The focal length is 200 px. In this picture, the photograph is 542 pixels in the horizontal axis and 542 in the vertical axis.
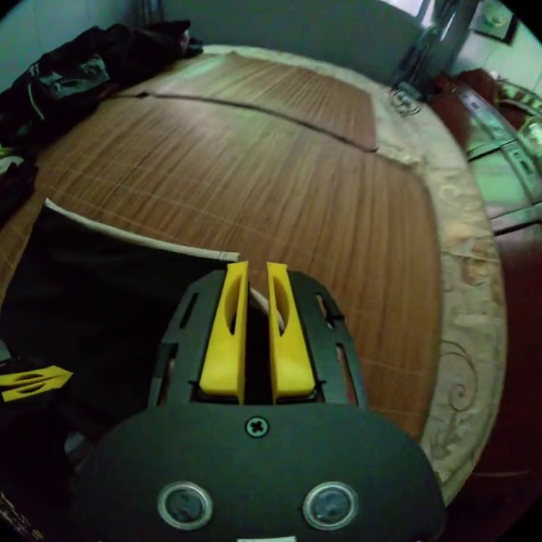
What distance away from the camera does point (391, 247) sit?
332mm

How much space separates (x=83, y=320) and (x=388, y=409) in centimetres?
43.2

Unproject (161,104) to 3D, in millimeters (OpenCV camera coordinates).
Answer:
(-298, -470, 395)

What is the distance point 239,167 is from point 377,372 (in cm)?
40.6

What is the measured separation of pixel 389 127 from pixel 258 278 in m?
0.707

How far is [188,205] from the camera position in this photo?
0.967 feet

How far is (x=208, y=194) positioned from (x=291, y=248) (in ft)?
0.534

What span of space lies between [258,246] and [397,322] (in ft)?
0.812

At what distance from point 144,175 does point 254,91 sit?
1.436 feet

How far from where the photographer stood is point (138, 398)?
0.505 ft

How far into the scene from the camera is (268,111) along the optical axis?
426 mm

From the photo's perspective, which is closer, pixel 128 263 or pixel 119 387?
pixel 119 387

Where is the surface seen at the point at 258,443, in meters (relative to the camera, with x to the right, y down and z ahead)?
(-0.002, 0.044, 0.040)

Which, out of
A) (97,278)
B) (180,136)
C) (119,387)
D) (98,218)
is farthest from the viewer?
(180,136)

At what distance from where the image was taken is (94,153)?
12.20 inches

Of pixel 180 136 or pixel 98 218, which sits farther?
pixel 180 136

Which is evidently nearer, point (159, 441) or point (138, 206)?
point (159, 441)

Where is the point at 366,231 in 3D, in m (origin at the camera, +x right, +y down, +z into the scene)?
(0.172, -0.071, 0.335)

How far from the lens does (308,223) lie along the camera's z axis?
0.319 meters

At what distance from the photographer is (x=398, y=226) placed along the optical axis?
1.166 feet

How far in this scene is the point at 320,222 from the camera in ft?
1.063

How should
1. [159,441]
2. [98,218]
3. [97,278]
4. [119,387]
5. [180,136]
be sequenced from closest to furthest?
[159,441], [119,387], [97,278], [98,218], [180,136]

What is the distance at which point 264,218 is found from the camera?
30.8 cm
